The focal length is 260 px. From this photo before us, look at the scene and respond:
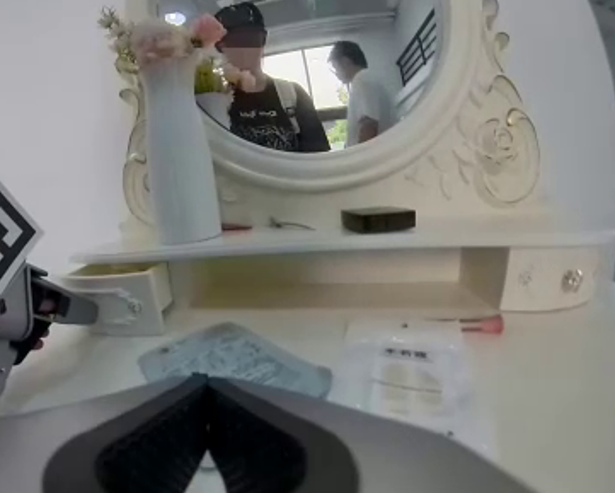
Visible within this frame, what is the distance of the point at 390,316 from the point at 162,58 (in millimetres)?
394

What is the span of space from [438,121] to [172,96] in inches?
13.53

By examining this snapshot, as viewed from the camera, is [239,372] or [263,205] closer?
[239,372]

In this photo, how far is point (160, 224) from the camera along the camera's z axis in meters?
0.282

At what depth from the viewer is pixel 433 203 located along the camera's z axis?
0.365 metres

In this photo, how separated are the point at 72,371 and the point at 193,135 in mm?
298

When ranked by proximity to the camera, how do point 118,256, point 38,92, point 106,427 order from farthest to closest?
point 38,92, point 118,256, point 106,427

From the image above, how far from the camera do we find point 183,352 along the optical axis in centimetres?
20.7

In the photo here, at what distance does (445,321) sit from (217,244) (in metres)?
0.255

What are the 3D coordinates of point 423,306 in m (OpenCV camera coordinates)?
(0.135, 0.066, 0.300)

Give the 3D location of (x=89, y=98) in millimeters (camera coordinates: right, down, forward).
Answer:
(-385, -296, 330)

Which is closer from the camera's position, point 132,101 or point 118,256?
point 118,256

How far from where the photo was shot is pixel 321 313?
29.7 cm

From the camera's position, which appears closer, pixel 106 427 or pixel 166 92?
pixel 106 427

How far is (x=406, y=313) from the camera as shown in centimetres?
28.9

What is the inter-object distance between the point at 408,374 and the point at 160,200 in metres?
0.308

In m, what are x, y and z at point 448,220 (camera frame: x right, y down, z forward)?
(0.191, -0.034, 0.350)

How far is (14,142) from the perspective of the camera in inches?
13.63

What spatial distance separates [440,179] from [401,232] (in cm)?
14.1

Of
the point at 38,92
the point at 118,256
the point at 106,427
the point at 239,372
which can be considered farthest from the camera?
the point at 38,92

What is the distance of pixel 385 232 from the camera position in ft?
0.911

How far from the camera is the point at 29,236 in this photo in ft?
0.371

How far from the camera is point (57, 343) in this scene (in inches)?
7.71
